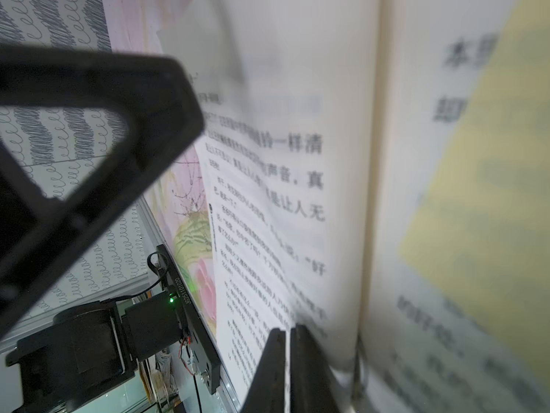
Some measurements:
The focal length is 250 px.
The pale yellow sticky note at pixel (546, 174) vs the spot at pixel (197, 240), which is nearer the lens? pale yellow sticky note at pixel (546, 174)
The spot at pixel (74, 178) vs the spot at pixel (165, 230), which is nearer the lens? spot at pixel (165, 230)
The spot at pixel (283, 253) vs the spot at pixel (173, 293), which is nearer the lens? spot at pixel (283, 253)
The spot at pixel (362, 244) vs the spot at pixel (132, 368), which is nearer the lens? spot at pixel (362, 244)
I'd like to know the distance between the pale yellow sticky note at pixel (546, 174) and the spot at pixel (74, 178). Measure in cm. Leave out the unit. 60.4
